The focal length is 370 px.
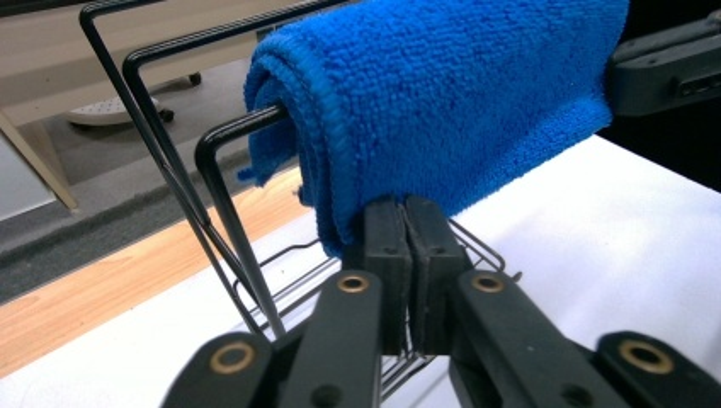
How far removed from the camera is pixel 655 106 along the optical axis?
0.512ft

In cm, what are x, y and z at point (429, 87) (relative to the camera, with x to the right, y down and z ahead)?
(2.0, -3.4, 10.8)

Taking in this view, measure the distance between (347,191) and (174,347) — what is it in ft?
0.944

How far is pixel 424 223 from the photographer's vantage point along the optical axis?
0.294 ft

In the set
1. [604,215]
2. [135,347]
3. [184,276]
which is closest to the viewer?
[135,347]

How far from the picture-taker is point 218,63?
131.6cm

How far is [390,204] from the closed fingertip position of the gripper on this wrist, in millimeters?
17

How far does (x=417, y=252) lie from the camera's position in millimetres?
79

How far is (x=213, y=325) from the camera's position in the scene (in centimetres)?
32.6

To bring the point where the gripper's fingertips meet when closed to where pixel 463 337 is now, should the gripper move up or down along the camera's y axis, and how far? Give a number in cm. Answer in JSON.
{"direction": "down", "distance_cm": 1.8}

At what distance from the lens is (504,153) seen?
0.476 feet

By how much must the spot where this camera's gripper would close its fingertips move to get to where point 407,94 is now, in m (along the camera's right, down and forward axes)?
(0.004, -0.039, -0.008)

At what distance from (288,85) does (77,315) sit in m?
0.385

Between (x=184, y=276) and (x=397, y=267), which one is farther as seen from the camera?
(x=184, y=276)

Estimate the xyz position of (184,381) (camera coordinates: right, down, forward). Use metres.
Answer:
(-0.025, 0.025, 0.051)

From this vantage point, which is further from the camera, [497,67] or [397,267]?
[497,67]

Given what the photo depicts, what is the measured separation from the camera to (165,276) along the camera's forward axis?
381mm

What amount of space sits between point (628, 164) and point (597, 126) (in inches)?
16.13

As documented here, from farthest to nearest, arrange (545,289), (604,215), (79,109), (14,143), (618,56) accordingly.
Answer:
(79,109) → (14,143) → (604,215) → (545,289) → (618,56)

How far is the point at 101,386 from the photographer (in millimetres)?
289

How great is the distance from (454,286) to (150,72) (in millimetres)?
1398

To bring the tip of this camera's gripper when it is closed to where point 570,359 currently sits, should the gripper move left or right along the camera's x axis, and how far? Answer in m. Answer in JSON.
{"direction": "right", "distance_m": 0.019}

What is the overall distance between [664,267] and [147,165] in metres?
1.571

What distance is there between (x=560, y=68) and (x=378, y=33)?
3.11 inches

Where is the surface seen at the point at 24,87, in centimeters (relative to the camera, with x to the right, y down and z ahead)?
(-94.0, -32.6, 102.4)

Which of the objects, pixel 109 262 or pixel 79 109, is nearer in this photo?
pixel 109 262

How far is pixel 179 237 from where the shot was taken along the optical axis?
41.8 cm
